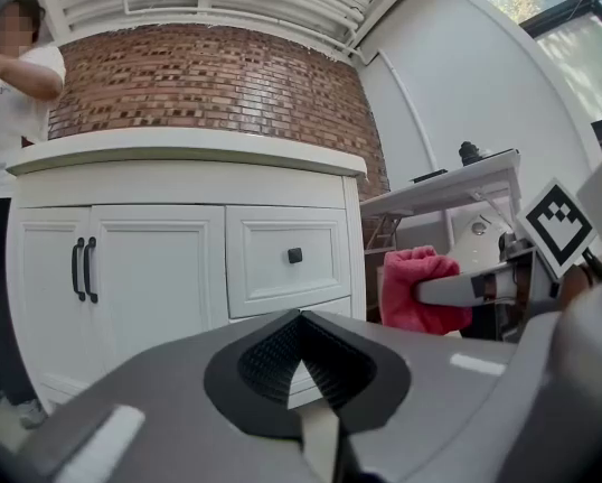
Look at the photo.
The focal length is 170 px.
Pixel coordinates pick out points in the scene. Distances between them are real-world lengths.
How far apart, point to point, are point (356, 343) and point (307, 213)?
13.2in.
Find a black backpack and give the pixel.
There isn't a black backpack in this view.
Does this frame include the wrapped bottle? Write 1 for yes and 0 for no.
0
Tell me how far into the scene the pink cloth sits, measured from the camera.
6.1in.
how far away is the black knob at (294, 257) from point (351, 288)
7.3in.
